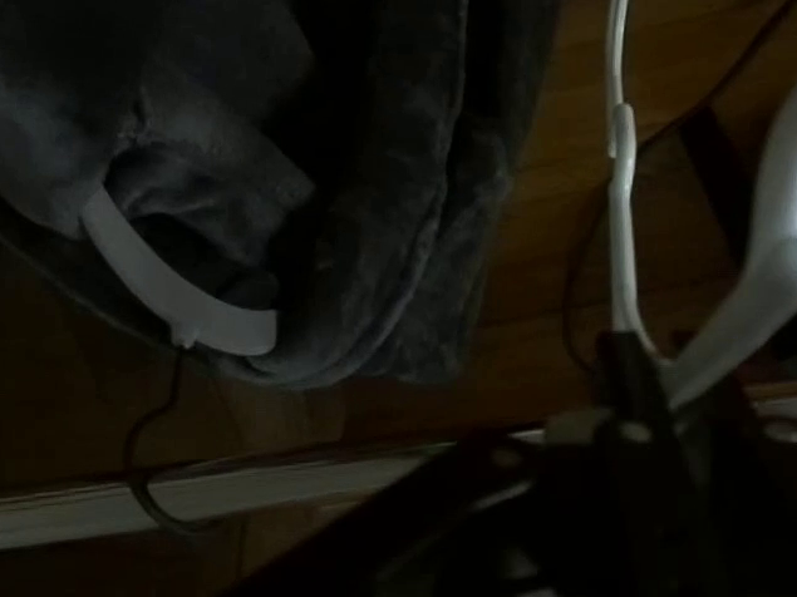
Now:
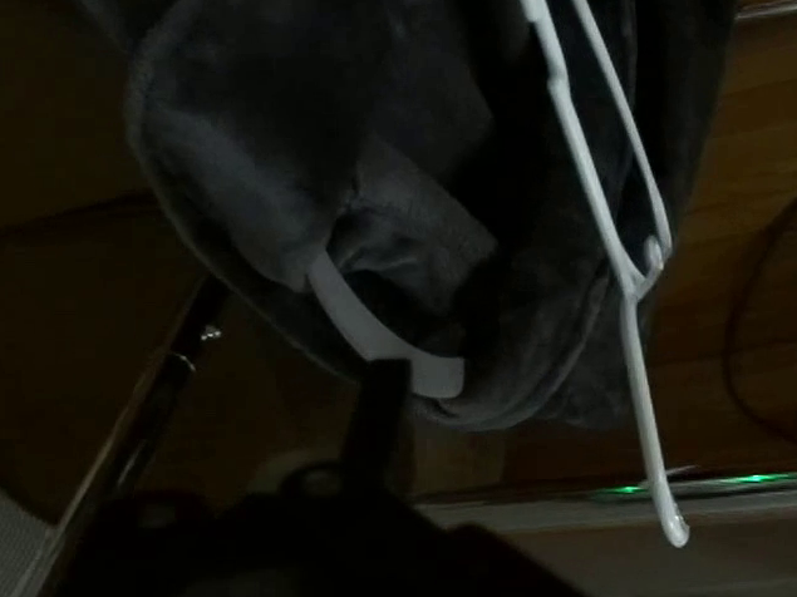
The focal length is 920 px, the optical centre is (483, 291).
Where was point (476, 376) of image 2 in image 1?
[289, 330]
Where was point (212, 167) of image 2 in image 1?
out of view
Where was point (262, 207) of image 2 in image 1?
[19, 136]
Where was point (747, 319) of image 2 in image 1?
[585, 275]
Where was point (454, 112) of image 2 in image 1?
[270, 48]
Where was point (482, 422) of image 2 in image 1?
[300, 380]
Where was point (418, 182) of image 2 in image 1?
[219, 116]
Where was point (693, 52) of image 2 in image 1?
out of view
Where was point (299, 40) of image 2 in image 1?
out of view
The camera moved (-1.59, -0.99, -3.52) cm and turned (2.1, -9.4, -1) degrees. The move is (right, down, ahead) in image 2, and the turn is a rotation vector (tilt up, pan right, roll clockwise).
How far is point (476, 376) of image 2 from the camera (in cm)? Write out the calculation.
In image 1: (289, 330)
Lens distortion: small
With the camera's turn undone = (289, 330) rotated by (-2.1, 9.4, 1) degrees = (442, 361)
Disparity in x = 442 - 476 = -34 px
Pixels from centre = 442 - 483 = -41 px
Depth = (focal length * move right - pixels from centre * move ahead) / disparity = (920 * (-1.59) - (-41) * (-3.52)) / (-34) = (-1462.8 - 144.32) / (-34) = -1607.12 / (-34) = 47.3 cm
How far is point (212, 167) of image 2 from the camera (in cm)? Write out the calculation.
In image 1: out of view, so can't triangulate
Estimated depth ≈ 39.4 cm
